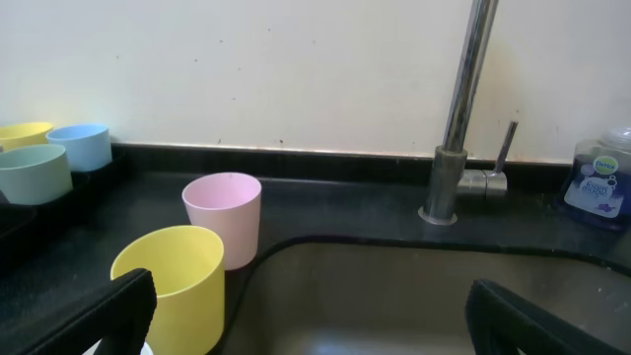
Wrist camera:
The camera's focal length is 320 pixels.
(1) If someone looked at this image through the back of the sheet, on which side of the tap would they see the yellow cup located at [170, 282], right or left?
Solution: Right
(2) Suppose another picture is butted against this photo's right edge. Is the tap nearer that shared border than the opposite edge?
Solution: Yes
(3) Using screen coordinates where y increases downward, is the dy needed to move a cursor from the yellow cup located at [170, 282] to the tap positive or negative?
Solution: Negative
